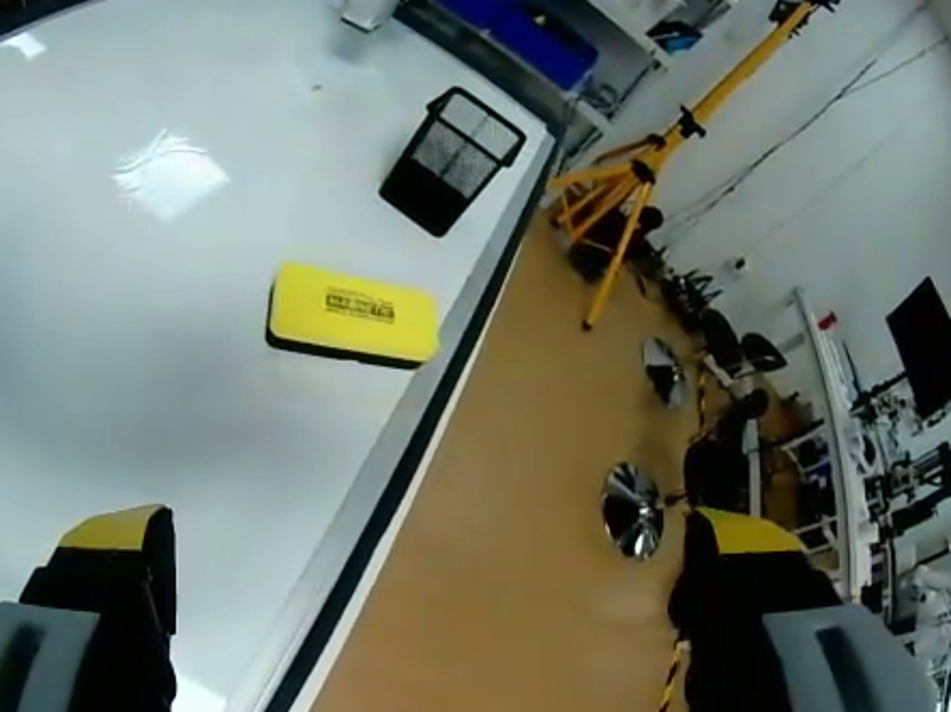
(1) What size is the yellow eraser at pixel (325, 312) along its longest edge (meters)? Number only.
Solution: 0.109
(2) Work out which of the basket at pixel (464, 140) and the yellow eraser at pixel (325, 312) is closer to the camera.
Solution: yellow eraser
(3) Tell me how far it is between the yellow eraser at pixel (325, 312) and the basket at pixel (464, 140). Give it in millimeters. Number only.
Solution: 167
